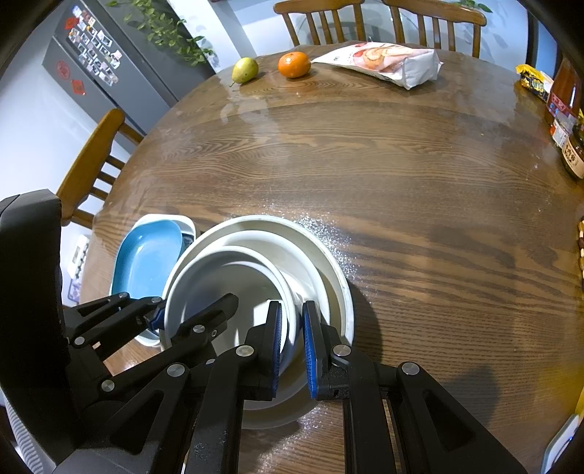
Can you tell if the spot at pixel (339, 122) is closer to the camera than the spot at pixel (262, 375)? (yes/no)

No

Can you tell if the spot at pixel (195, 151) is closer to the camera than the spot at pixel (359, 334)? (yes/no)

No

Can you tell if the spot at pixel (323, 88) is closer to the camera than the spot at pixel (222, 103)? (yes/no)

Yes

